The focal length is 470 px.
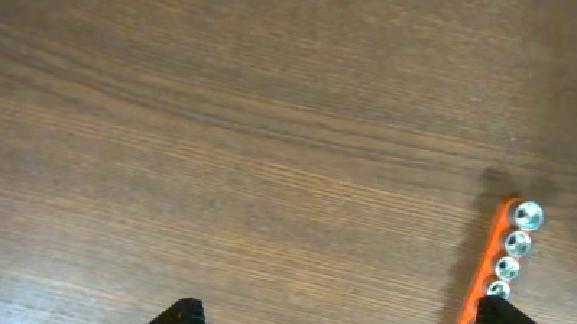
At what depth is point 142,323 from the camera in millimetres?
277

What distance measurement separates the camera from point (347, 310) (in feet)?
0.878

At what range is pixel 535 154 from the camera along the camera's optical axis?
0.259 m

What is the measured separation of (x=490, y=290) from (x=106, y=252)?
0.216 metres

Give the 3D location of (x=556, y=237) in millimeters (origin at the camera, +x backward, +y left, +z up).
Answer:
(-258, -156, -45)

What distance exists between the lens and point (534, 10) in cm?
26.0

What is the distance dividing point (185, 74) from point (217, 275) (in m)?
0.116

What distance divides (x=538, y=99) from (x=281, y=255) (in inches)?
6.90

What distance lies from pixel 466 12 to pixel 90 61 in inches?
8.60

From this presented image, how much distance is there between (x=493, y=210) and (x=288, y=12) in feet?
0.542

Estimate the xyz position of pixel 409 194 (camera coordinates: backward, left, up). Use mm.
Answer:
(-265, -70, -19)

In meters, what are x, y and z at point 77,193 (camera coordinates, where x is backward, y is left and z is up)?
(-0.280, 0.118, -0.017)

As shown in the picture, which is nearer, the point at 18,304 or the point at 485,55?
the point at 485,55

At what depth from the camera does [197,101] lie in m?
0.275

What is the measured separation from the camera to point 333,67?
26.9cm

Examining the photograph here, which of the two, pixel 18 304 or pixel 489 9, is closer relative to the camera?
pixel 489 9

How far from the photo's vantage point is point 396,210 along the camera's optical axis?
0.266m

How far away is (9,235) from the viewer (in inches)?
11.14

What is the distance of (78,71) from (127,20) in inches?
1.57

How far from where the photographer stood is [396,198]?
266mm
